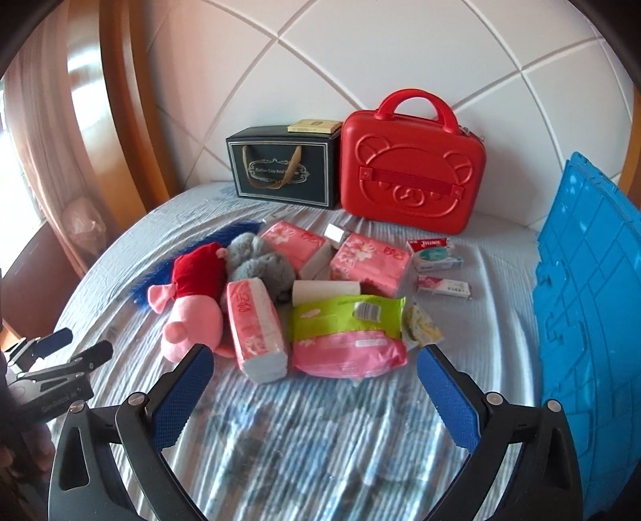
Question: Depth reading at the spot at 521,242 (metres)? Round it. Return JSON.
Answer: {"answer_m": 0.48}

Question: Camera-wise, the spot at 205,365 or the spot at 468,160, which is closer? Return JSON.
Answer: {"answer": "spot at 205,365"}

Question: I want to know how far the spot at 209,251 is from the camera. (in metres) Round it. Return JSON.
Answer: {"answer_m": 0.37}

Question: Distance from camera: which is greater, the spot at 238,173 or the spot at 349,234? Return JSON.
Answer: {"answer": "spot at 238,173"}

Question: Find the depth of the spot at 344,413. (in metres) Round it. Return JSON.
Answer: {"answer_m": 0.27}

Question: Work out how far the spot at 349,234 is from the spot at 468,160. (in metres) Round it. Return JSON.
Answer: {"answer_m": 0.27}

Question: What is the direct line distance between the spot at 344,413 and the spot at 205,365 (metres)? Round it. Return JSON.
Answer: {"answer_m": 0.23}

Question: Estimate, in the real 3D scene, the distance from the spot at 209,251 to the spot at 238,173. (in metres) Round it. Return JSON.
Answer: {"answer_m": 0.31}

